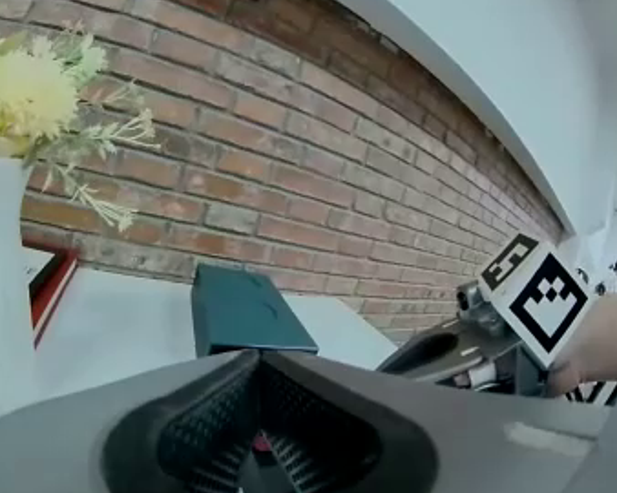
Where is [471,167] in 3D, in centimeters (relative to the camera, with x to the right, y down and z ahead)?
(61.9, -28.2, 96.8)

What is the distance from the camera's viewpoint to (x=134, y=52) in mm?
350

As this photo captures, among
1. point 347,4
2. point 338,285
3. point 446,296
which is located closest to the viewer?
point 347,4

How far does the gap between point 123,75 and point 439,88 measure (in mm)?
854

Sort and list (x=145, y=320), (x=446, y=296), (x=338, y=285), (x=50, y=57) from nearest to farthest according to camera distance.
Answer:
(x=50, y=57)
(x=145, y=320)
(x=338, y=285)
(x=446, y=296)

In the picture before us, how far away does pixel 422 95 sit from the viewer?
2.396 ft

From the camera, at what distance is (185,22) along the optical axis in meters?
0.376

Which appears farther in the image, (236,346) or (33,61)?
(236,346)

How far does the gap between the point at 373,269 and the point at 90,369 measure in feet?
2.435

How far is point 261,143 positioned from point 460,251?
942 millimetres

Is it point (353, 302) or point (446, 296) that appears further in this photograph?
point (446, 296)

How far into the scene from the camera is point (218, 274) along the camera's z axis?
19.15 inches

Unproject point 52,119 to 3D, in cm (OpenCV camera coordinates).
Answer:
(-14.8, -7.4, 10.7)

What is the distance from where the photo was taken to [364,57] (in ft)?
1.942

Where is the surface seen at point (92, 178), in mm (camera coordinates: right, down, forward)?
(-382, -119, 385)

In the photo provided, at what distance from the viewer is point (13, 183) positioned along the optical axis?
0.356ft

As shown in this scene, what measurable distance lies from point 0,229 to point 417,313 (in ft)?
3.839

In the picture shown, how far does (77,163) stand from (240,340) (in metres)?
0.414

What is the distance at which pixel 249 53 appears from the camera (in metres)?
0.458

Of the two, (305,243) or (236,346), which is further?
(305,243)

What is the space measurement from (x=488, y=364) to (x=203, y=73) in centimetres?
57.5

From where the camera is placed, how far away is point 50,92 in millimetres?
101

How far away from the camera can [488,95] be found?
679 mm
